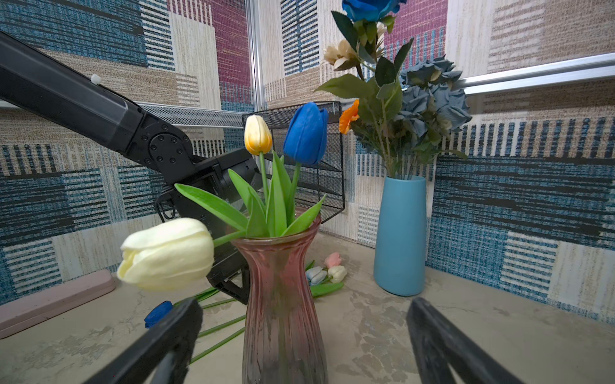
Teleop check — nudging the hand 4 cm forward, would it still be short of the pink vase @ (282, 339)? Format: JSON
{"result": true}
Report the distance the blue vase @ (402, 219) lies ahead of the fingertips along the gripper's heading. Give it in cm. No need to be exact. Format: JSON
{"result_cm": 27}
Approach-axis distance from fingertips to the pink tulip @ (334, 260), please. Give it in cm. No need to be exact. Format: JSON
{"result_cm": 32}
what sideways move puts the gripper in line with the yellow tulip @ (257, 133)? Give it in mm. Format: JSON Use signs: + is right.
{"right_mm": -52}
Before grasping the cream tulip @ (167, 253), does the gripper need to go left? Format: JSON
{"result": true}
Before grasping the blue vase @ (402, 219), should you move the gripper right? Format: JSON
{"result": true}
